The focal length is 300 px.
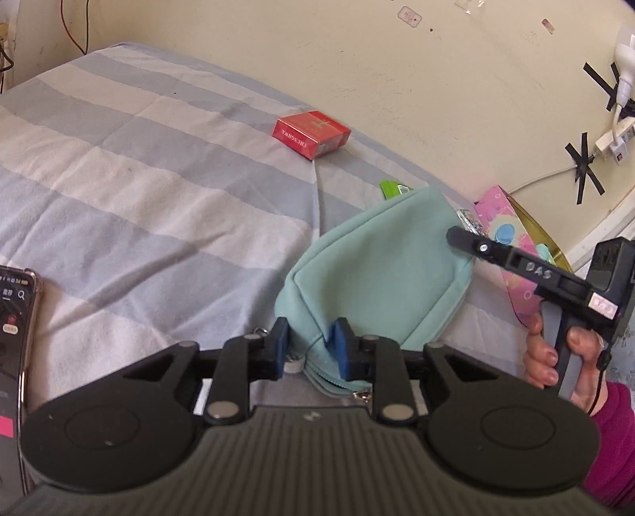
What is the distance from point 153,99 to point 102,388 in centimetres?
30.9

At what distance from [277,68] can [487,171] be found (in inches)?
17.13

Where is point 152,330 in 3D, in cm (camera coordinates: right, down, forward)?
(-8.2, 3.9, 13.6)

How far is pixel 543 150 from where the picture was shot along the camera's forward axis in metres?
0.43

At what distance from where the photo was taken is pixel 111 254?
14.7cm

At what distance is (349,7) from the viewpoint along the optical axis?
316mm

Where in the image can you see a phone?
(16, 318)

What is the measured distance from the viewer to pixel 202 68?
14.12 inches

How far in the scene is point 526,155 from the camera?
0.45m

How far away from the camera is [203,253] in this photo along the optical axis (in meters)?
0.18

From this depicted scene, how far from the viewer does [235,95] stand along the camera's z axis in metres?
0.34

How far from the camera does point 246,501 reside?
3.6 centimetres

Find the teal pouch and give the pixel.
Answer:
(377, 262)

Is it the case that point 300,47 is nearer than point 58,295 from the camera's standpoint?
No

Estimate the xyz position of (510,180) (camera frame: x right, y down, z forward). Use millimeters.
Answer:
(418, -159, 501)

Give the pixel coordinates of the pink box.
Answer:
(512, 238)

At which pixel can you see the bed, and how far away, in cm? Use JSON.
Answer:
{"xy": [119, 179], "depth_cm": 18.0}

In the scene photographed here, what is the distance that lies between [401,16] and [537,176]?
1.407ft

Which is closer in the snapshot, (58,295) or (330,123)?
(58,295)

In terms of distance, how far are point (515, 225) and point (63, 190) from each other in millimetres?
571

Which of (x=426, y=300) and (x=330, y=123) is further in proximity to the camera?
(x=330, y=123)
